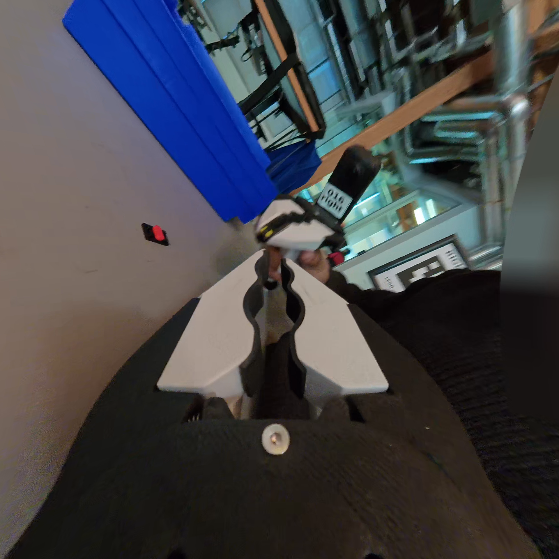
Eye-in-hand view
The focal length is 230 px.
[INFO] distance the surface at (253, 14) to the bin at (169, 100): 1.568 meters
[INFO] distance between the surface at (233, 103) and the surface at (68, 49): 0.268 meters
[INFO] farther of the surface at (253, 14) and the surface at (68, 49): the surface at (253, 14)
